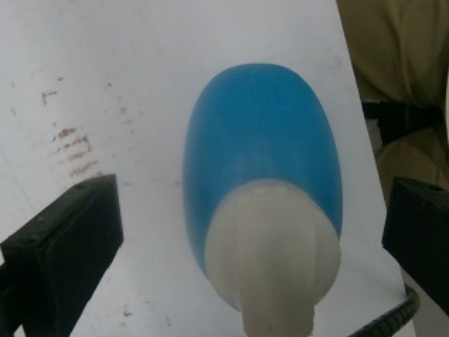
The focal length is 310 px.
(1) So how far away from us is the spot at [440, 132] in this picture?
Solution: 41.2 cm from the camera.
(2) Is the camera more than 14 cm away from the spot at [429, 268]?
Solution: nope
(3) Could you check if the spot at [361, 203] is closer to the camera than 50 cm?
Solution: yep
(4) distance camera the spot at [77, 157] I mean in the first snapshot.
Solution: The depth is 27.1 cm.
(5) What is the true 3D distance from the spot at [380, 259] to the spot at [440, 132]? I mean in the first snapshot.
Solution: I get 23.4 cm.
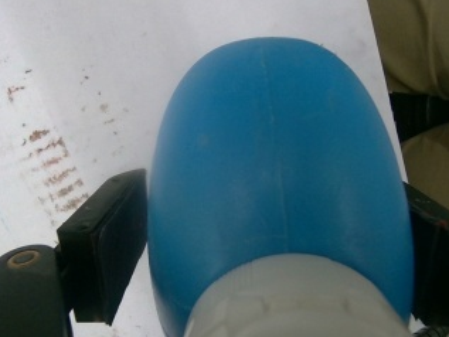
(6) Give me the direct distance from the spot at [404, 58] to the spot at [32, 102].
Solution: Roughly 36.6 cm in a straight line.
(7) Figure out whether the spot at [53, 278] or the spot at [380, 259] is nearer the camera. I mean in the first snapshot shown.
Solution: The spot at [53, 278] is nearer the lens.
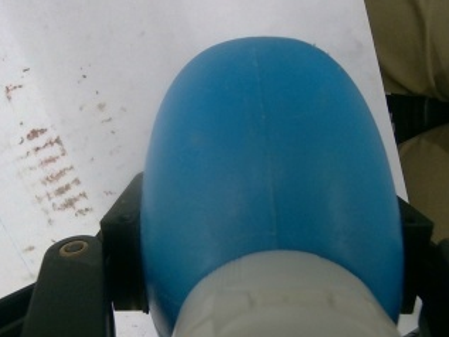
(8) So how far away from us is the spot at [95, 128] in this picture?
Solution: It's about 22.4 cm away.
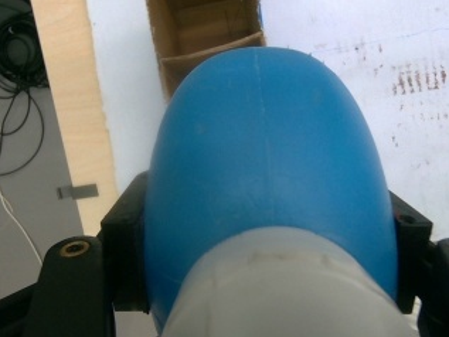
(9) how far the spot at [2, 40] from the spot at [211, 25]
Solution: I'd say 105.9 cm.
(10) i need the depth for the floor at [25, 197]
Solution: Maybe 121.8 cm.
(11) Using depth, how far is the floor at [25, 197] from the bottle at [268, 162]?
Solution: Roughly 141.3 cm.
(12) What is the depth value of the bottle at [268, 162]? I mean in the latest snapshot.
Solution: The camera is 7.1 cm from the bottle at [268, 162].
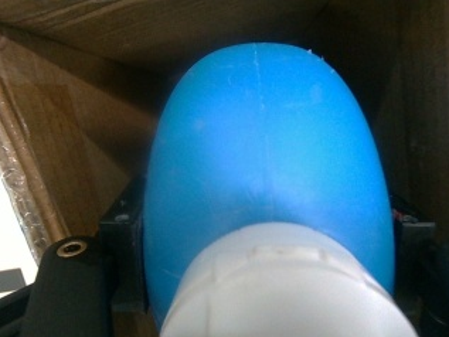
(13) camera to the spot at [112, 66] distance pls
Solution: Close to 12.1 cm.
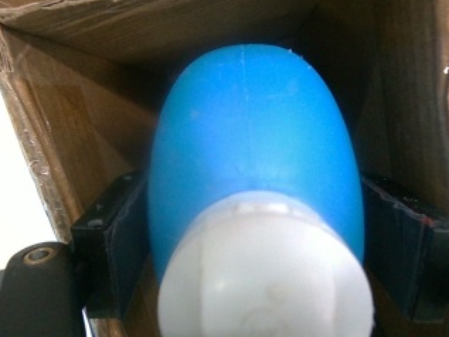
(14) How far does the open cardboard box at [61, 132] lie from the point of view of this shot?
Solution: The camera is 8.5 cm from the open cardboard box at [61, 132].
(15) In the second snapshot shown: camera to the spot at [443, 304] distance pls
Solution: The spot at [443, 304] sits about 7.5 cm away.
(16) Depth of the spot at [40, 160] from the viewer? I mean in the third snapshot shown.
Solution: 23.1 cm, roughly.
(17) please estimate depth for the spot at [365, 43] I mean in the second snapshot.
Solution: Around 20.8 cm.
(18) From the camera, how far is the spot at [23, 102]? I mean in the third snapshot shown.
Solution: Its depth is about 22.2 cm.
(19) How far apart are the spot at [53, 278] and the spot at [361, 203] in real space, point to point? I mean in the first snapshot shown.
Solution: ~26.6 cm
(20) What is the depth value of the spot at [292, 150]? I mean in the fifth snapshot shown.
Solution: Approximately 7.3 cm.
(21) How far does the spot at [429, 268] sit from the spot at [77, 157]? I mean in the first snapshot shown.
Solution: I get 26.8 cm.
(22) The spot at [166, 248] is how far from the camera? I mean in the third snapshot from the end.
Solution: It's about 7.2 cm away.
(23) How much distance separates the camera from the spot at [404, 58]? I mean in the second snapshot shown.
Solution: Around 33.8 cm.
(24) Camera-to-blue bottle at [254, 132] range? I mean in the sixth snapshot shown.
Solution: 7.5 cm or so.
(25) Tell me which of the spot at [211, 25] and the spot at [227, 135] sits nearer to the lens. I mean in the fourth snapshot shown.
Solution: The spot at [227, 135] is nearer the lens.
